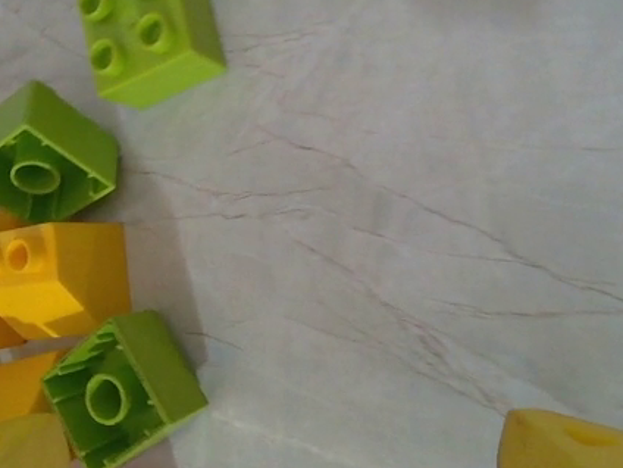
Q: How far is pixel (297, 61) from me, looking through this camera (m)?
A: The depth of pixel (297, 61) is 0.152m.
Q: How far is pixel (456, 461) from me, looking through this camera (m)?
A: The depth of pixel (456, 461) is 0.138m.
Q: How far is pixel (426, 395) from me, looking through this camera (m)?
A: The depth of pixel (426, 395) is 0.140m.
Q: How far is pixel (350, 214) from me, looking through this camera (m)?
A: The depth of pixel (350, 214) is 0.147m.
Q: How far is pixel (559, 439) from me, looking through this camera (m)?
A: The depth of pixel (559, 439) is 0.080m.
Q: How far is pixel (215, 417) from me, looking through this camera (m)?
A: The depth of pixel (215, 417) is 0.161m.
